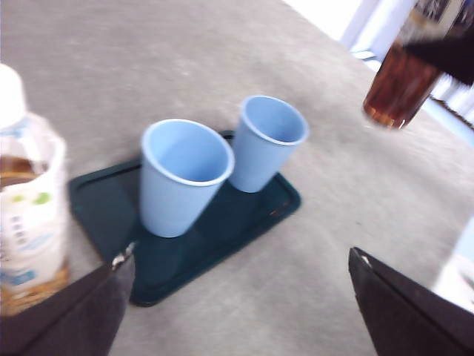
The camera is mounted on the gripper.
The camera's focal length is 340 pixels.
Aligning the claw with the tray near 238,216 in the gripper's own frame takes 0.3 inches to the left and 4.8 inches down.
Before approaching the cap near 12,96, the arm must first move 4.2 inches to the left and 2.1 inches up.
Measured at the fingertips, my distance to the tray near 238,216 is 11.9 inches.
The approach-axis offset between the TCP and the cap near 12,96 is 2.0 inches.
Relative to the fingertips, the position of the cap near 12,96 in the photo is higher.
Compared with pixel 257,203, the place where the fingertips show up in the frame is lower.
